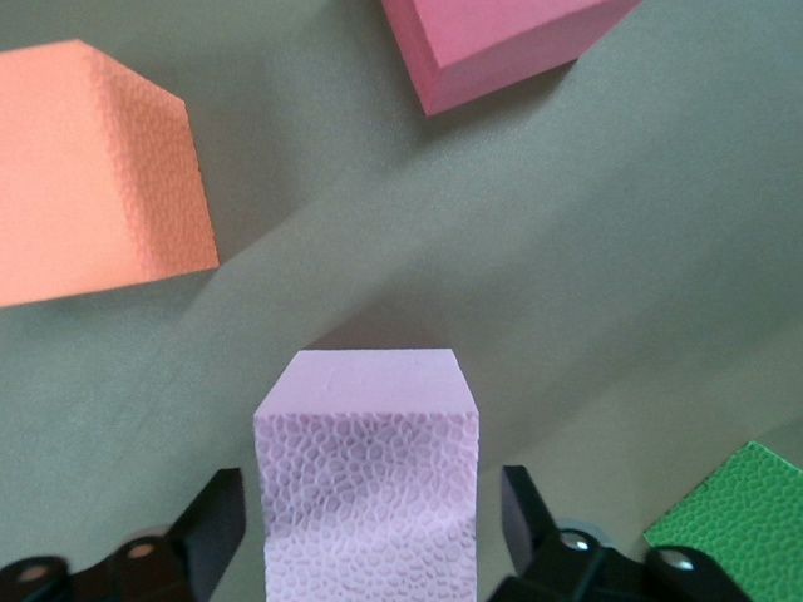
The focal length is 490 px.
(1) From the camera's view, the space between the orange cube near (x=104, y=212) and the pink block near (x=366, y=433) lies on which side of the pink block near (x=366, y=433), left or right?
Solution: left
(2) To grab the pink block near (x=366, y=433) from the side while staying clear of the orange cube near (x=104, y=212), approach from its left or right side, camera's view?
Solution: right
